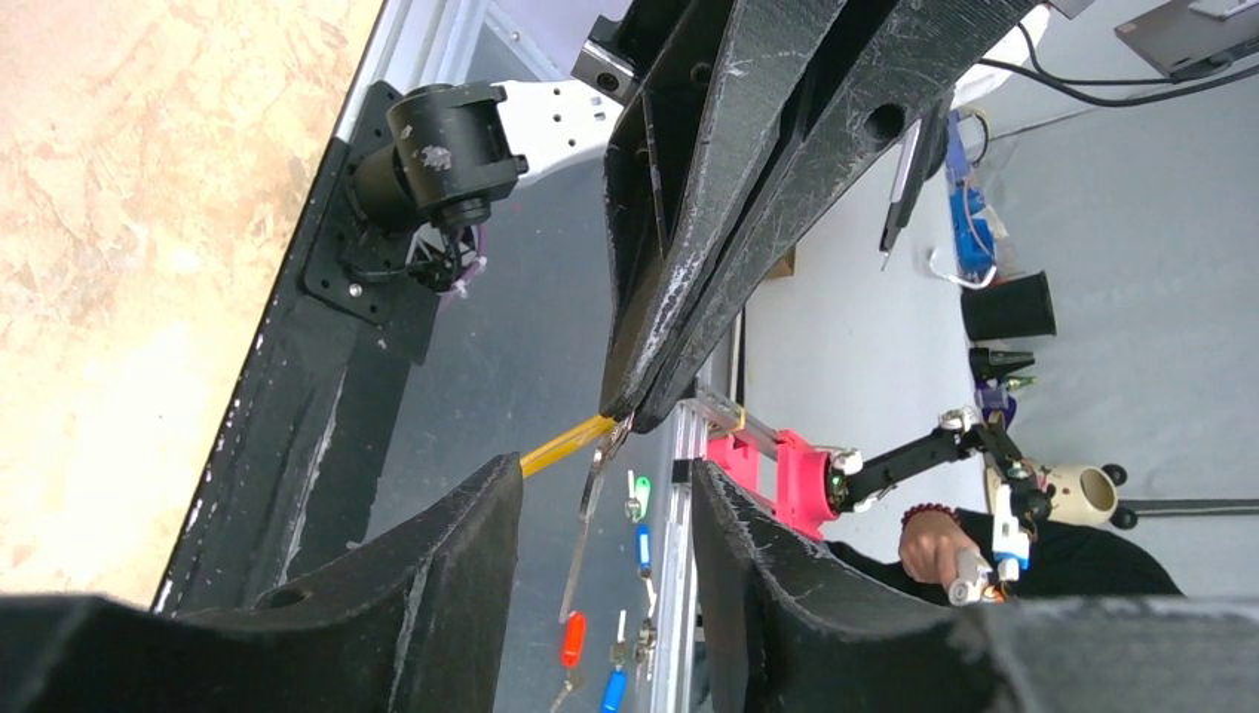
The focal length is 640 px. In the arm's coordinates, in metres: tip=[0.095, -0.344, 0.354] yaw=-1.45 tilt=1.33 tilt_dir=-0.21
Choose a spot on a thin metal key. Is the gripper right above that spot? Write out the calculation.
Thin metal key: at (605, 452)
Going straight down, the gripper lands at: (102, 524)
Offset right in the image ≈ -0.002 m
Offset up in the image ≈ 0.003 m
Image right, in the arm's axes = (cos(yaw), sin(yaw)) = (cos(-1.45), sin(-1.45)) = (0.121, -0.993)
Image up, in the arm's axes = (-sin(yaw), cos(yaw)) = (0.993, 0.121)
Move = offset right * image right + offset up * image up = -0.002 * (0.121, -0.993) + 0.003 * (0.993, 0.121) = (0.003, 0.002) m
Target = tip + move = (0.095, -0.344) + (0.003, 0.002) = (0.098, -0.342) m
Length of the move = sqrt(0.003^2 + 0.002^2) = 0.004 m
Lined up (within 0.02 m)? 0.004 < 0.02, so yes
